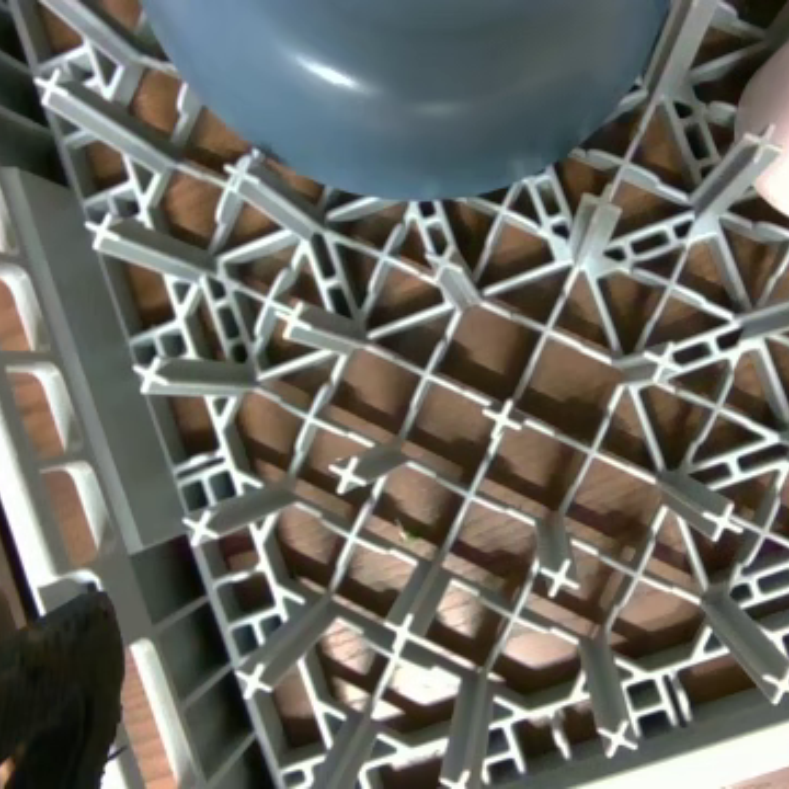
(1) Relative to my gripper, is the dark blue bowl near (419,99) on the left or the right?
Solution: left
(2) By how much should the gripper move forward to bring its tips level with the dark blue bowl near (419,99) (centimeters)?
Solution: approximately 17.2 cm
